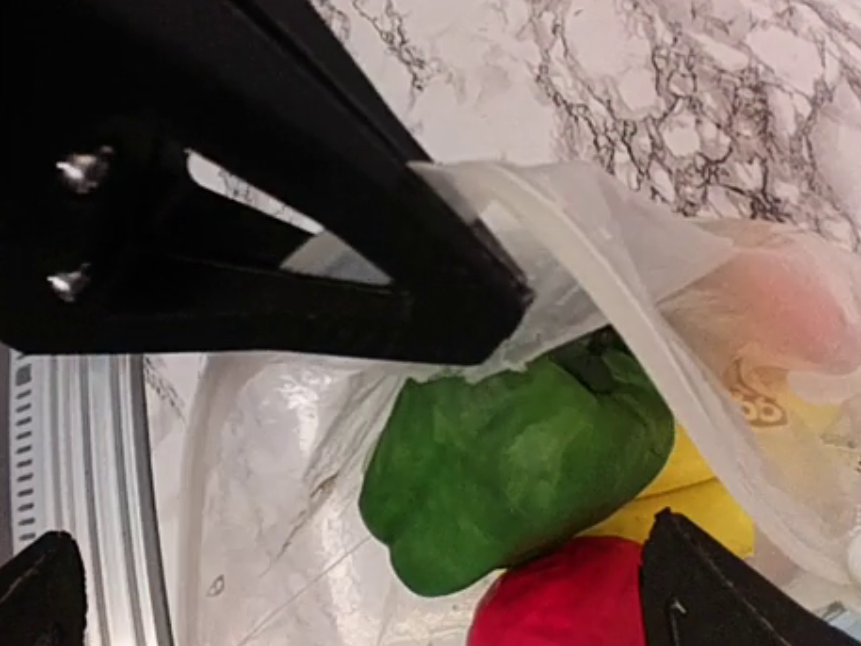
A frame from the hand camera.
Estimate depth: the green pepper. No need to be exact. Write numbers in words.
Fourteen centimetres.
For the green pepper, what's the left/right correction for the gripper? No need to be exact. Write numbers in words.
Three centimetres to the right.
